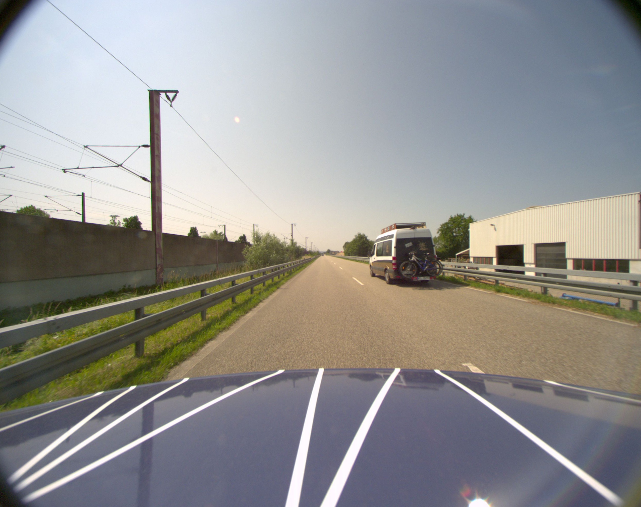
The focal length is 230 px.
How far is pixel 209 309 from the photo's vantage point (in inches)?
210

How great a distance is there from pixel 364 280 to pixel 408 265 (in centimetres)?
530

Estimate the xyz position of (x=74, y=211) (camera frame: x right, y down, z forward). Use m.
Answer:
(-26.12, -4.65, 23.73)

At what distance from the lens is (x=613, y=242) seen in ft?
70.0

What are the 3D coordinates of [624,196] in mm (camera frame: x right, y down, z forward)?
(27671, -5422, 20546)

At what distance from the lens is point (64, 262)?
8.58 metres

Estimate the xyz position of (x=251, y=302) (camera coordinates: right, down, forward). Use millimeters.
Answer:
(-2433, 1607, 7760)

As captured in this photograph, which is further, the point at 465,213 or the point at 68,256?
the point at 465,213

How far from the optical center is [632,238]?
20.1 m

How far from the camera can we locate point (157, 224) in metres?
13.3

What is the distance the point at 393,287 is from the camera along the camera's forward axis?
10.4m

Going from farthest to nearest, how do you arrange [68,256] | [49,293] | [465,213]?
1. [465,213]
2. [68,256]
3. [49,293]

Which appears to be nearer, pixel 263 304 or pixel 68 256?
pixel 263 304

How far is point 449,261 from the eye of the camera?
7.70m

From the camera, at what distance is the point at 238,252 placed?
85.3ft

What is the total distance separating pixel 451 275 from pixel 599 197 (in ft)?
92.8

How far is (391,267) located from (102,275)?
1295 cm

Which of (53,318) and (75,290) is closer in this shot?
(53,318)

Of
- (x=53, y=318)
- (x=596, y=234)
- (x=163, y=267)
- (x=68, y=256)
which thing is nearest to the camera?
(x=53, y=318)

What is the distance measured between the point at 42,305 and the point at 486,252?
153 feet

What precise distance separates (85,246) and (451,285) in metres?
14.3

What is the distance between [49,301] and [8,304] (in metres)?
1.07

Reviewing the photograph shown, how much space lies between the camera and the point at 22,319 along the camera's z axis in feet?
22.9
